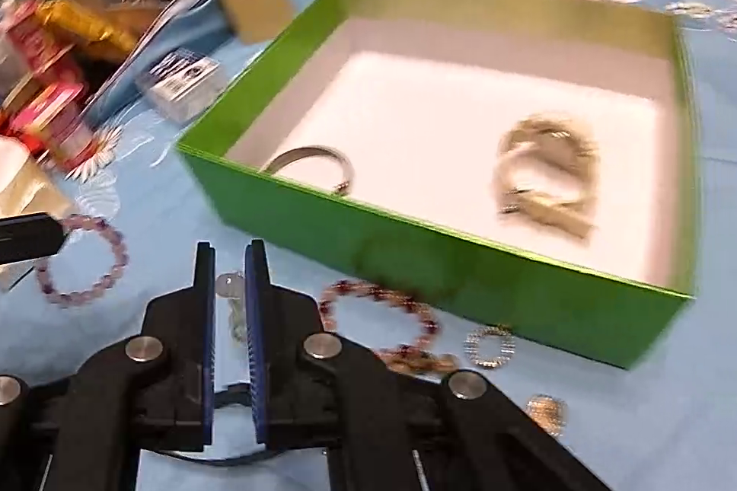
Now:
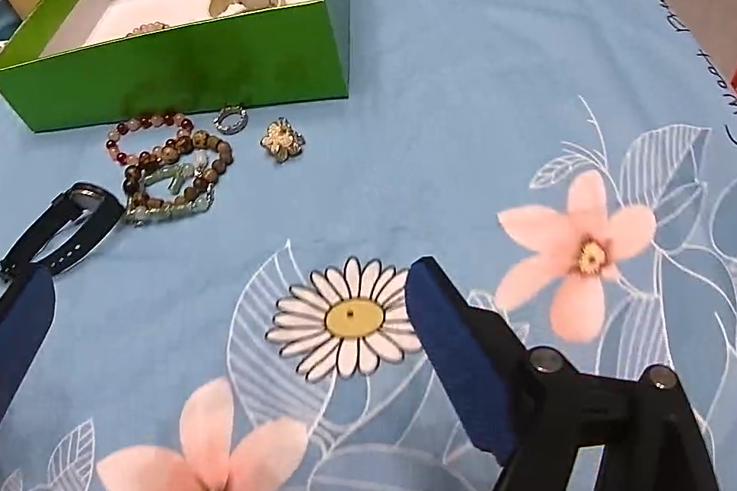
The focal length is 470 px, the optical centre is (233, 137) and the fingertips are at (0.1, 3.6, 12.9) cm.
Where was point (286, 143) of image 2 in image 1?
[552, 431]
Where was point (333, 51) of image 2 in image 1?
[654, 338]
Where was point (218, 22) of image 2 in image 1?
[520, 256]
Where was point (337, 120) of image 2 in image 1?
[615, 411]
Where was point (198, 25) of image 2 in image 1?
[493, 249]
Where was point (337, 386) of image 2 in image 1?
out of view
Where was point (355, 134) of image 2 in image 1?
[637, 456]
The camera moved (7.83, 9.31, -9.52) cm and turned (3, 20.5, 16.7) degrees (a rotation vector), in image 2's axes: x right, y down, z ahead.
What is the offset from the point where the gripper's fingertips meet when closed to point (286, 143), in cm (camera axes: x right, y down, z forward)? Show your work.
Match in image 1: (552, 431)
Lens distortion: too large to triangulate
Depth by eye ≈ 26.8 cm
Right of the camera = (x − centre x) × depth / focal length = (286 − 233) × 26.8 / 470 = 3.0 cm
Down from the camera = (y − centre y) × depth / focal length = (143 − 137) × 26.8 / 470 = 0.3 cm
From the fingertips = (right, down, depth) − fingertips = (3.0, 0.3, 26.8) − (0.1, 3.6, 12.9) = (2.9, -3.3, 13.9) cm
Between the fingers? no
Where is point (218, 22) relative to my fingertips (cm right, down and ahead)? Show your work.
Match in image 1: (520, 256)
Lens distortion: large, but it mostly cancels out here
With the camera's turn undone = (520, 256) rotated by (-3, -20.5, -16.7) degrees = (348, 210)
Disparity in y = 210 − 22 = 188 px
Pixels from centre = 210 − 137 = 73 px
Depth = (focal length × move down − pixels from centre × move ahead) / disparity = (470 × 9.31 − 73 × (-9.52)) / 188 = (4375.7 − (-694.96)) / 188 = 5070.66 / 188 = 27.0 cm
Right of the camera = (x − centre x) × depth / focal length = (218 − 233) × 27.0 / 470 = -0.9 cm
Down from the camera = (y − centre y) × depth / focal length = (22 − 137) × 27.0 / 470 = -6.6 cm
From the fingertips = (right, down, depth) − fingertips = (-0.9, -6.6, 27.0) − (0.1, 3.6, 12.9) = (-1.0, -10.2, 14.1) cm
Between the fingers? no
